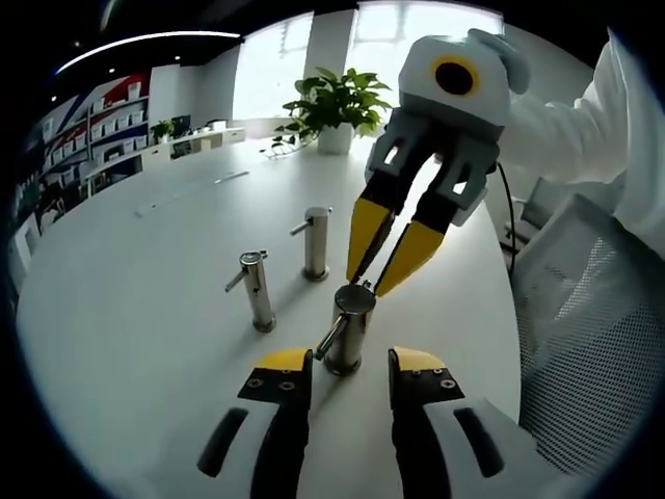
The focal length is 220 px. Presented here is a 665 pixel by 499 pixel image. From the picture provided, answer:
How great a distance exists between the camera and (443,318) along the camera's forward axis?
0.181 m

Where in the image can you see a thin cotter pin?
(329, 339)

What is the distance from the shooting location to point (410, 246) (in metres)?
0.115

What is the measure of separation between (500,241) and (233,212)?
100.57 inches

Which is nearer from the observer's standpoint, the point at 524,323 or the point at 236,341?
the point at 236,341

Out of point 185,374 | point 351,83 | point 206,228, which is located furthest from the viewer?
point 351,83

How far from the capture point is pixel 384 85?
0.613 m

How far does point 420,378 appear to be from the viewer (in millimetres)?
80

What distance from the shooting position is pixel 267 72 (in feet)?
8.109

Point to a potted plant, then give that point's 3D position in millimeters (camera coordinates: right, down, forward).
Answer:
(335, 104), at (-40, -540, 662)

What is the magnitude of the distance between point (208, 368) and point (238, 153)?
82.6cm

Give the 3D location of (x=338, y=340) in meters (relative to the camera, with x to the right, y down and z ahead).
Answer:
(-0.004, 0.045, 0.109)

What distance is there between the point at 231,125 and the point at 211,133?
1124 millimetres

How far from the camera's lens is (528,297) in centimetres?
19.7

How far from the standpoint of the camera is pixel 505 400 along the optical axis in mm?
109

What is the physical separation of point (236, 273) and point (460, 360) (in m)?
0.216

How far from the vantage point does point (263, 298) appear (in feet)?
0.441

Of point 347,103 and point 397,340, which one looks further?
point 347,103

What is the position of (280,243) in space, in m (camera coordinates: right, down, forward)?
(-0.076, -0.012, 0.246)
